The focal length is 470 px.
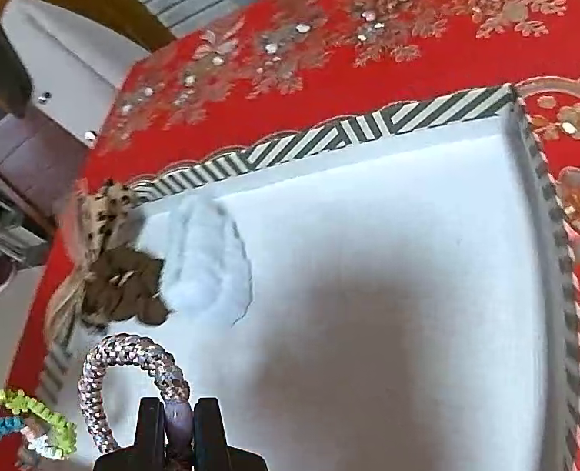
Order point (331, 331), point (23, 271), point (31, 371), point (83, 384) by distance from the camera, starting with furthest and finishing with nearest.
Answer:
point (23, 271) → point (31, 371) → point (331, 331) → point (83, 384)

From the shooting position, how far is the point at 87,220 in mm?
311

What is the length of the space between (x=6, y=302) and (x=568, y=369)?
2365mm

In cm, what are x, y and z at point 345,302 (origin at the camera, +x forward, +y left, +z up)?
(25.7, -3.1, -3.5)

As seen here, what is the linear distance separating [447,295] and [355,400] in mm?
69

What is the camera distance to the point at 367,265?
26.3cm

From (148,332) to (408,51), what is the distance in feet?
0.943

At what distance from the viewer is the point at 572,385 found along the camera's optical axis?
0.157 metres

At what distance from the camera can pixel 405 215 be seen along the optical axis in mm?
268

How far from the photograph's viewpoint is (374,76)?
347mm

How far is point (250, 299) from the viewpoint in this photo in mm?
288

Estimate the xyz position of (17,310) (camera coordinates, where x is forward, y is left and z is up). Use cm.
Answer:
(189.8, 124.1, -33.2)

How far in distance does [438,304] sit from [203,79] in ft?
1.152

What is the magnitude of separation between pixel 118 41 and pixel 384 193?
745mm

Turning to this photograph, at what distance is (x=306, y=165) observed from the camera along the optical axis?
0.311 m

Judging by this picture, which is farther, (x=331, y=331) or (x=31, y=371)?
(x=31, y=371)

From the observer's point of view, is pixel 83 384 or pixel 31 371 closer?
pixel 83 384

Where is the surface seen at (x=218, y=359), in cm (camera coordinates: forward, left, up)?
(27.7, 4.2, -7.4)

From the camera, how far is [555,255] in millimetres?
196

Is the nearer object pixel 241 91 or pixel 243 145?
pixel 243 145

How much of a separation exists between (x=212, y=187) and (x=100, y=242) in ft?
0.299

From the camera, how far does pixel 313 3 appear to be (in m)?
0.447

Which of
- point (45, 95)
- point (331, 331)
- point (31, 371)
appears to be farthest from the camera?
point (45, 95)
